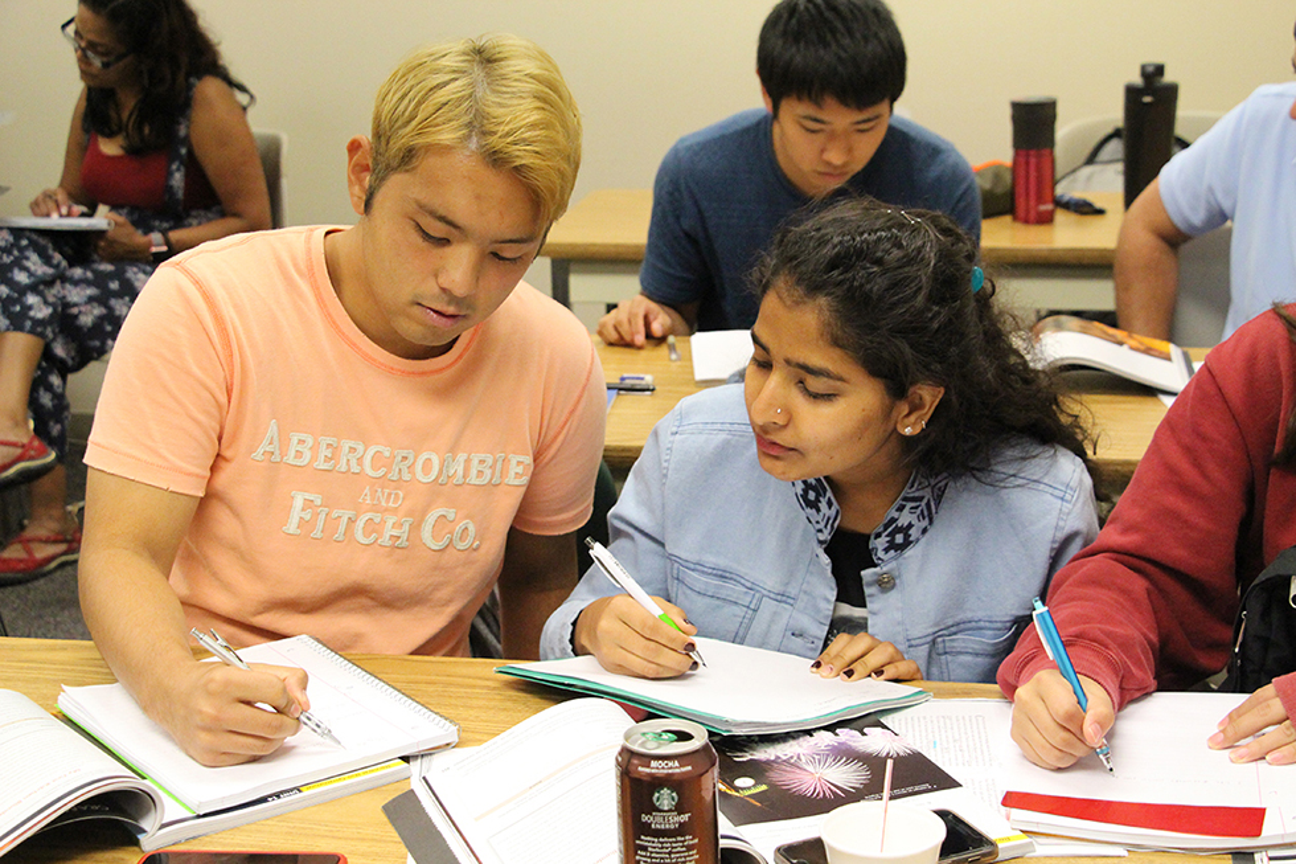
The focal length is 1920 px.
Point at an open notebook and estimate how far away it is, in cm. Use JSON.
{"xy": [730, 690], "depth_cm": 144.0}
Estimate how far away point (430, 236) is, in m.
1.523
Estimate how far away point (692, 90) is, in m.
4.135
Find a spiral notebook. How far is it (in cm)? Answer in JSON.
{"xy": [296, 760], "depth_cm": 134.3}
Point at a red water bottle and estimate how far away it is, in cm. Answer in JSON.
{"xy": [1033, 159], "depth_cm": 318.6}
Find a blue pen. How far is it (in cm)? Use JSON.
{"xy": [1065, 666], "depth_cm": 135.5}
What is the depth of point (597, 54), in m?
4.142
